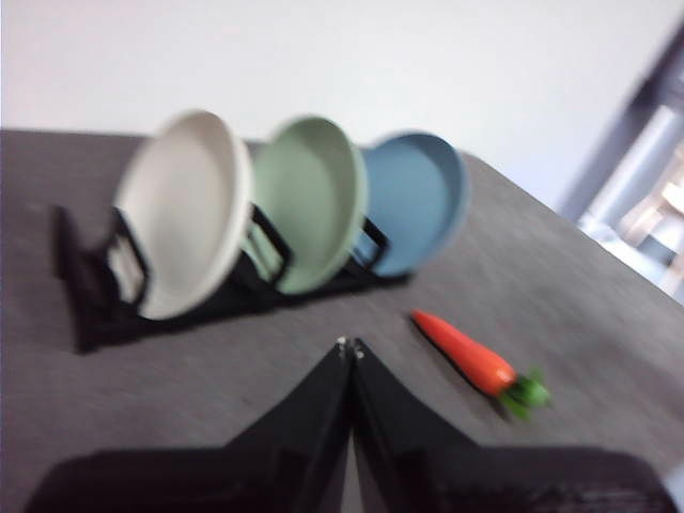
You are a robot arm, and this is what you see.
(1) The green plate at (310, 173) doesn't move. Which direction in the frame, up or down, does the carrot have to travel to reach it?
Solution: Up.
(2) In the frame, is the carrot to the right or to the left of the green plate at (310, 173)?
Solution: Right.
(3) If the gripper were moved 0.18m forward, would its fingertips pass beyond the carrot? (yes/no)
Solution: No.
